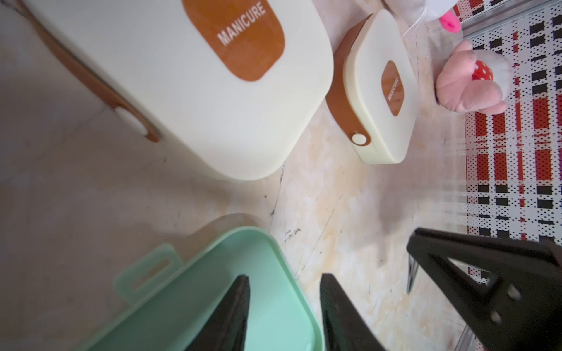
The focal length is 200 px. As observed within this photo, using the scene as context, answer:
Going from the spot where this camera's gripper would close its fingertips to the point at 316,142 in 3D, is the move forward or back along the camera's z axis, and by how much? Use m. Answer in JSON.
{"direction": "forward", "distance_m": 0.054}

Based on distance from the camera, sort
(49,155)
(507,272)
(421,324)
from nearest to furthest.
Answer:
(49,155)
(507,272)
(421,324)

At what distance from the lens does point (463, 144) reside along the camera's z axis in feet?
1.622

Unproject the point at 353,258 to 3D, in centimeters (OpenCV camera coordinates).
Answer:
(6.3, 7.1, 17.7)

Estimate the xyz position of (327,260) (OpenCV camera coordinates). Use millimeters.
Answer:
(34, 64, 154)

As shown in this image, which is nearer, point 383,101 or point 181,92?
point 181,92

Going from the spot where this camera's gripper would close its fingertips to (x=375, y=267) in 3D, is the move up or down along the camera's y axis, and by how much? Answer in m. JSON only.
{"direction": "down", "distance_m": 0.040}

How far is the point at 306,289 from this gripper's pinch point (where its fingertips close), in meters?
0.054

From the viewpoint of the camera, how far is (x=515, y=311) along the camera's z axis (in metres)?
0.129

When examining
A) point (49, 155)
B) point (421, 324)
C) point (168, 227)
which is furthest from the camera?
point (421, 324)

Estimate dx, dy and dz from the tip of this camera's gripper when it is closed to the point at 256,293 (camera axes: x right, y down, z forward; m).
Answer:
(-0.015, 0.011, 0.013)

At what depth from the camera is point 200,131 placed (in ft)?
0.229

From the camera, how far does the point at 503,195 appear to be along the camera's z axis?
0.506 meters

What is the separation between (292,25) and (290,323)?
156 millimetres

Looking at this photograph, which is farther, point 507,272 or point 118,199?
point 507,272

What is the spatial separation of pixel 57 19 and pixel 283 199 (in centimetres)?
11.0

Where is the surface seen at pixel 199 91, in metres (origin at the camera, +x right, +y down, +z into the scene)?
(-0.030, -0.027, 0.070)

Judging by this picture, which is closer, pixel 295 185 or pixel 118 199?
pixel 118 199

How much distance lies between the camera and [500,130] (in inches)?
20.23

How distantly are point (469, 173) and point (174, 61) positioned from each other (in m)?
0.752

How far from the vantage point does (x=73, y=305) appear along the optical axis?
2.68 inches

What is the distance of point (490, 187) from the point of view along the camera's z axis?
52.6 cm

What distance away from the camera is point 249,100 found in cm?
8.2

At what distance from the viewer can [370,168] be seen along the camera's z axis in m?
0.200

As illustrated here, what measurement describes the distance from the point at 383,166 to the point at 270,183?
152 millimetres

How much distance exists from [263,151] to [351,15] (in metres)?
0.175
